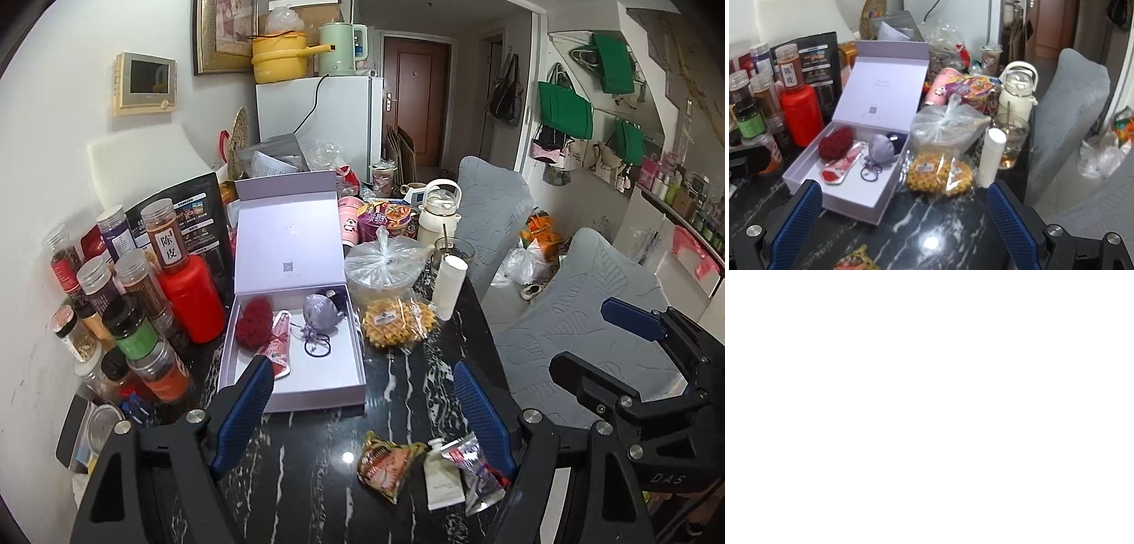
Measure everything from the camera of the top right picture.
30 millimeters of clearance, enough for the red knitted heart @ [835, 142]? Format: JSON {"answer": false}
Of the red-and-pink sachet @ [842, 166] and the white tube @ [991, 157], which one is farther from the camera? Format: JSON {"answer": "red-and-pink sachet"}
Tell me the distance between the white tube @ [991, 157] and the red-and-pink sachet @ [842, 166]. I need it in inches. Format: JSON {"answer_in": 13.0}
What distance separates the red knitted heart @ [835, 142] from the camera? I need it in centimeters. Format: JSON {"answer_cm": 52.9}
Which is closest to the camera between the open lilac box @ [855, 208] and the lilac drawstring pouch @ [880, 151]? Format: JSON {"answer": "open lilac box"}
